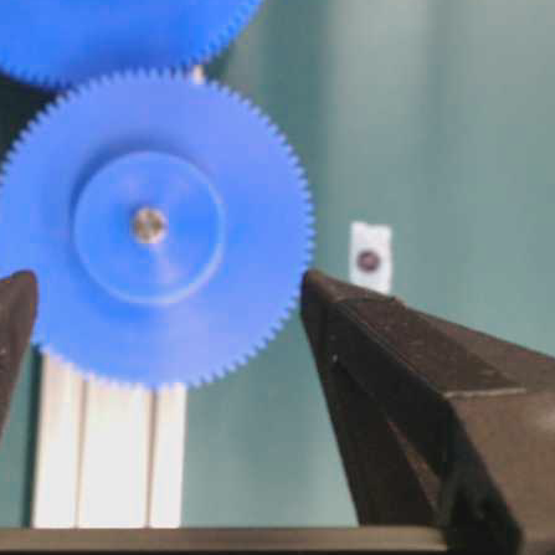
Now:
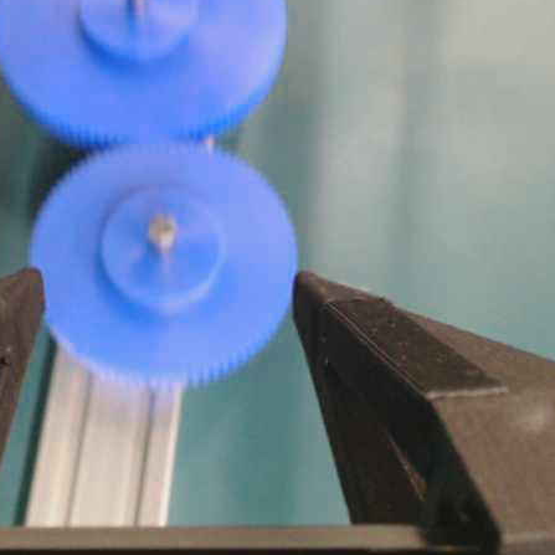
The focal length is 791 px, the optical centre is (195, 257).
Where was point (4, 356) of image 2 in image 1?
on the gripper
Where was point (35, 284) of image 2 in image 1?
on the gripper
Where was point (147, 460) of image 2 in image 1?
[152, 451]
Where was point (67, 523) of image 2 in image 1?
[73, 519]
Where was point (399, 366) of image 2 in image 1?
on the gripper
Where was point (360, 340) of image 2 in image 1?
on the gripper
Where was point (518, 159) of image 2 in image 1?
out of view
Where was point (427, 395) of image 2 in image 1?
on the gripper
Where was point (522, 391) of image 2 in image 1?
on the gripper
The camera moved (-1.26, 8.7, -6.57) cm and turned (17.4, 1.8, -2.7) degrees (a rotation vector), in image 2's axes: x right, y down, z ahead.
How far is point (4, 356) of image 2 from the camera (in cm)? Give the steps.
Match in image 1: it moves with the camera, so can't triangulate
Depth by eye ≈ 13.7 cm
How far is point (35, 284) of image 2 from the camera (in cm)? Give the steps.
Match in image 1: it moves with the camera, so can't triangulate
Depth by eye ≈ 15.6 cm
